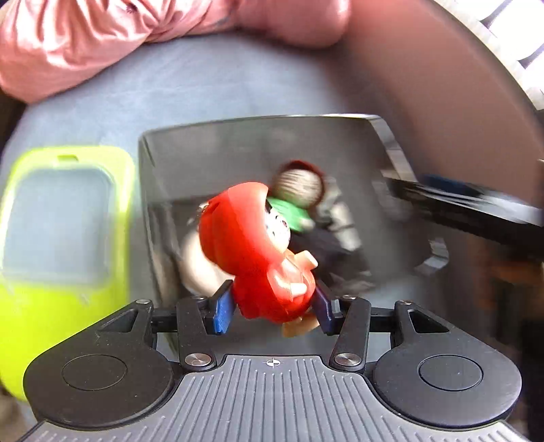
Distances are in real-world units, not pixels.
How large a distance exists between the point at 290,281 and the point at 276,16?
587 mm

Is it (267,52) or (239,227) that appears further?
(267,52)

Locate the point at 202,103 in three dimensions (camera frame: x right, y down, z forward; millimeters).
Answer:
(-131, -228, 427)

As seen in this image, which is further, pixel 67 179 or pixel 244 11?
pixel 244 11

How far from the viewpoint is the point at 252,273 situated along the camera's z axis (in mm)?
118

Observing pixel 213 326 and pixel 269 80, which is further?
pixel 269 80

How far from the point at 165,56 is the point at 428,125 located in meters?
0.61

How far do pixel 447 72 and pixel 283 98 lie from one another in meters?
0.37

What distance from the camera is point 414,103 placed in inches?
18.63

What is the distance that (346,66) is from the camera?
1.951ft

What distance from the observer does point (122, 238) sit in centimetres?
29.3

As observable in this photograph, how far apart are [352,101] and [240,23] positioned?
1.112ft

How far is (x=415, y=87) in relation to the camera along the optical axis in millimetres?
456

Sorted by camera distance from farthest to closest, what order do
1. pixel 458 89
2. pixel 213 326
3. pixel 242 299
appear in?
pixel 458 89
pixel 242 299
pixel 213 326

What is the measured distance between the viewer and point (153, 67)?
42.3 centimetres

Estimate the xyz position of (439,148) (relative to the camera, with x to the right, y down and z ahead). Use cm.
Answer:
(36.1, -16.6, 44.6)

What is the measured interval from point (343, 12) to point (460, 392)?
0.64 meters

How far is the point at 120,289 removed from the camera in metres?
0.27

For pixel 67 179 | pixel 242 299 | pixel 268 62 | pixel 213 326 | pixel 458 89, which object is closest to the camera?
pixel 213 326

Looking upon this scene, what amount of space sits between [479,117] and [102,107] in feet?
2.35

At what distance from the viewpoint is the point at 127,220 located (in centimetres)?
30.7

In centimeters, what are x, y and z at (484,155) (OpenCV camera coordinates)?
(41.2, -13.5, 35.2)

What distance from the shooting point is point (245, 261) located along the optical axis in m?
0.12
